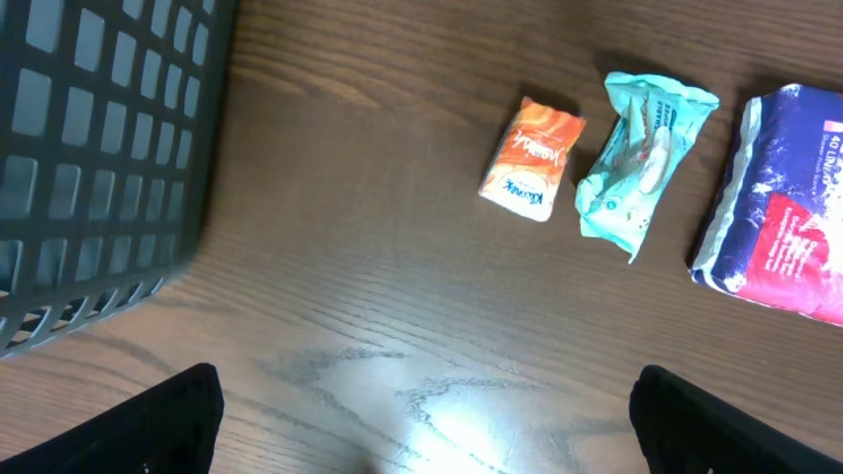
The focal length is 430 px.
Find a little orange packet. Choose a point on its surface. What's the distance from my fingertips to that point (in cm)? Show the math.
Where the fingertips would meet: pixel (420, 389), depth ≈ 9.5 cm
Little orange packet: pixel (530, 157), depth ≈ 28.5 cm
Ahead = object depth - fingertip depth = 28.5 - 9.5 = 19.0 cm
Right of the fingertips ≈ 7.1 cm
Down from the fingertips ≈ -8.7 cm
Distance = √(ahead² + right² + down²) = √(19.0² + 7.1² + (-8.7)²) = 22.1 cm
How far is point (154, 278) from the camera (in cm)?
28.5
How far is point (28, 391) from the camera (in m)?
0.364
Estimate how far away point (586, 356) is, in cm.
31.7
